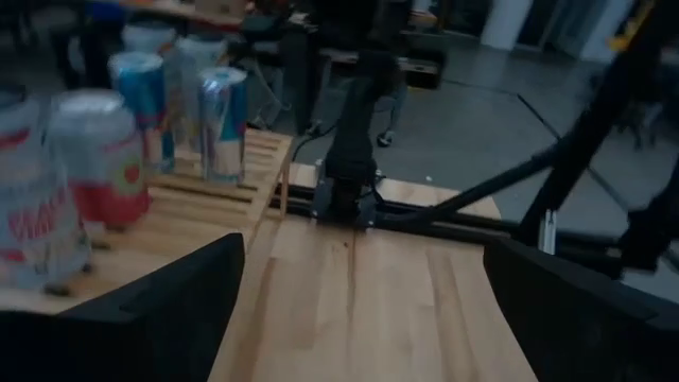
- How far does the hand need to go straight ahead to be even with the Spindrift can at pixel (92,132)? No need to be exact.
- 199 mm.
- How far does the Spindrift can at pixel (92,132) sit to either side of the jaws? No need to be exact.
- 228 mm to the left.
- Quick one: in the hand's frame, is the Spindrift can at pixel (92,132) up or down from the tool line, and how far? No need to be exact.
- 5 mm up.
